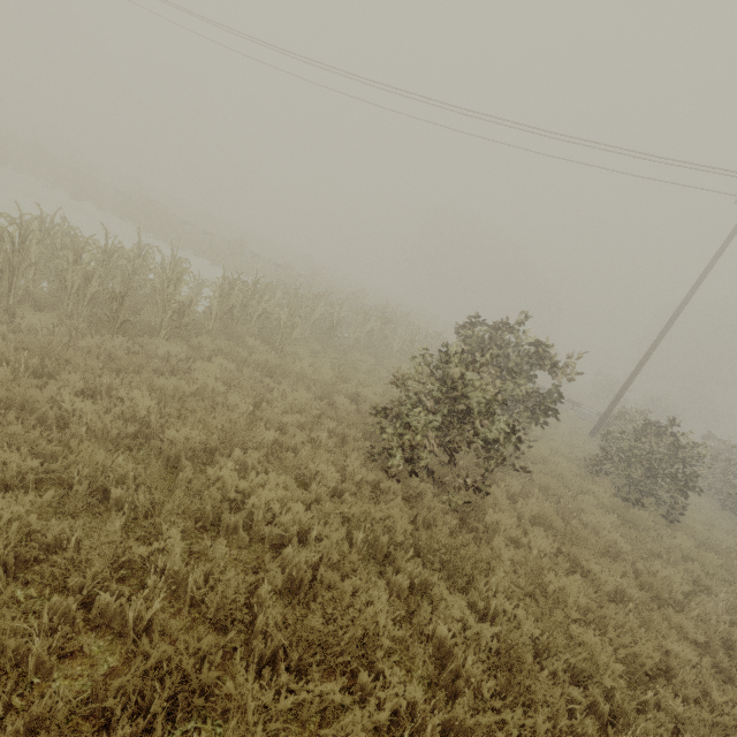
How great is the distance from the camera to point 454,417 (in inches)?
262

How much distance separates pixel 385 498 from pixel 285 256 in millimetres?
34187

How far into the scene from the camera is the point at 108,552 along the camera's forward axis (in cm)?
311

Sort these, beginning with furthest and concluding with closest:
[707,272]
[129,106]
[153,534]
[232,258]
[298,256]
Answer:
1. [129,106]
2. [298,256]
3. [232,258]
4. [707,272]
5. [153,534]

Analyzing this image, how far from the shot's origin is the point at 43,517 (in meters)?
3.67

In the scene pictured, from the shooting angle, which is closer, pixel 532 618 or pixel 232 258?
pixel 532 618

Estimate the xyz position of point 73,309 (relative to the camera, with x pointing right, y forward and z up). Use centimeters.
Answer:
(-568, 708, 114)

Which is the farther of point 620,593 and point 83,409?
point 620,593

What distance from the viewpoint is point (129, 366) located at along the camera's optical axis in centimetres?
613

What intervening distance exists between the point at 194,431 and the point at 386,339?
12.0 m

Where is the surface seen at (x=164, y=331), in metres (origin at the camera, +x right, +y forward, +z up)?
(-4.53, 8.16, 0.83)

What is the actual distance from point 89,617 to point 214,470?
179 cm

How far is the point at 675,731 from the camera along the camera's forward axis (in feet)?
13.9

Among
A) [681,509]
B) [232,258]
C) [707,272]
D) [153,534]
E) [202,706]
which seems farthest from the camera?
[232,258]

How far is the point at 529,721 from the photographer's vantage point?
3.25 metres

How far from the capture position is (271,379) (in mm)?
8859

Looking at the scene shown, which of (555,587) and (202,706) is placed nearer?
(202,706)

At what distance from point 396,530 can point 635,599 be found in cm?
470

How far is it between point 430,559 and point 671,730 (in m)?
3.12

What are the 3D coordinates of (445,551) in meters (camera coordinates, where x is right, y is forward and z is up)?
(1.02, 4.90, -2.43)
